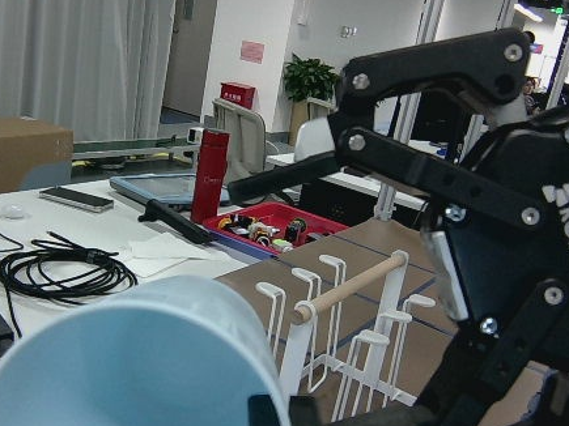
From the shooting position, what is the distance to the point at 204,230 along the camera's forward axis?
4.336 feet

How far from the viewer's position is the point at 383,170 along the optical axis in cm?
19.3

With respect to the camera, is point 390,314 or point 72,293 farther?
point 72,293

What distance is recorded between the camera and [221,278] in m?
0.960

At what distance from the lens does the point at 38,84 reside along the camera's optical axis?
3.928m

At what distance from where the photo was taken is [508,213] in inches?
7.51

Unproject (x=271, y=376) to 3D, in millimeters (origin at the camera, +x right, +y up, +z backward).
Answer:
(-3, -39, -144)

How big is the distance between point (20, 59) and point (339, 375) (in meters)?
3.672

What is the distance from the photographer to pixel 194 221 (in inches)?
56.22

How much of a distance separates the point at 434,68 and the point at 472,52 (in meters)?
0.013

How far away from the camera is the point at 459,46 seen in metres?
0.196

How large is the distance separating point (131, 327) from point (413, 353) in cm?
70.4

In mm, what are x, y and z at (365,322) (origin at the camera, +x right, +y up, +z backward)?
(120, -163, -915)

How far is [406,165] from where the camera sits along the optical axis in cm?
19.2

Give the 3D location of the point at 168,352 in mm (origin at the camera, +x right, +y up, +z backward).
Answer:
(-42, -50, -214)

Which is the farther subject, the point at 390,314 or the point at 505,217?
the point at 390,314

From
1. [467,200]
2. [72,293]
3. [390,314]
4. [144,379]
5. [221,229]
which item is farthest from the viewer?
[221,229]

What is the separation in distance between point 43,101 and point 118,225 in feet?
10.035

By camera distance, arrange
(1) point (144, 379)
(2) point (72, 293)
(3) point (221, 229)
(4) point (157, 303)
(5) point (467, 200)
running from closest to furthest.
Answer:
(4) point (157, 303)
(5) point (467, 200)
(1) point (144, 379)
(2) point (72, 293)
(3) point (221, 229)

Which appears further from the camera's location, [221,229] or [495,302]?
[221,229]

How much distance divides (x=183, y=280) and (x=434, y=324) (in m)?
0.822

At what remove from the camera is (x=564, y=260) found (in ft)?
0.649

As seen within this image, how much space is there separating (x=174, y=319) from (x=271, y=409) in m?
0.075
